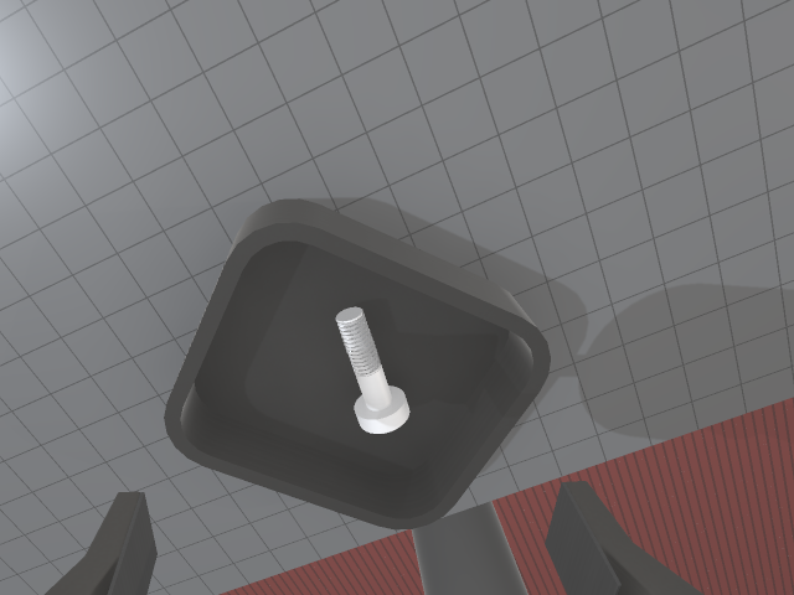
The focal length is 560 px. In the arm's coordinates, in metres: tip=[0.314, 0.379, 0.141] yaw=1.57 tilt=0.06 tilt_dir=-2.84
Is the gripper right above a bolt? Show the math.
Bolt: at (377, 397)
Spot straight below the gripper: (338, 350)
Gap right in the picture ≈ 0.013 m
Gap up in the picture ≈ -0.011 m
Picture right, in the arm's axes = (cos(yaw), sin(yaw)) = (cos(1.57), sin(1.57)) = (0.001, 1.000)
Picture up, in the arm's axes = (-sin(yaw), cos(yaw)) = (-1.000, 0.001)
Move = gap right × picture right + gap up × picture up = 0.013 × (0.001, 1.000) + (-0.011) × (-1.000, 0.001) = (0.011, 0.013) m
Goal = tip + move = (0.314, 0.379) + (0.011, 0.013) = (0.325, 0.392) m
Distance to move = √(0.011² + 0.013²) = 0.017 m
Lined up (within 0.02 m)? 0.017 < 0.02, so yes
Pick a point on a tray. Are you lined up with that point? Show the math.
Tray: at (307, 384)
Spot straight below the gripper: (338, 350)
Gap right in the picture ≈ -0.012 m
Gap up in the picture ≈ -0.015 m
Picture right, in the arm's axes = (cos(yaw), sin(yaw)) = (cos(1.57), sin(1.57)) = (0.001, 1.000)
Picture up, in the arm's axes = (-sin(yaw), cos(yaw)) = (-1.000, 0.001)
Move = gap right × picture right + gap up × picture up = -0.012 × (0.001, 1.000) + (-0.015) × (-1.000, 0.001) = (0.015, -0.012) m
Goal = tip + move = (0.314, 0.379) + (0.015, -0.012) = (0.329, 0.367) m
Distance to move = √(0.015² + (-0.012)²) = 0.019 m
Lined up (within 0.02 m)? 0.019 < 0.02, so yes
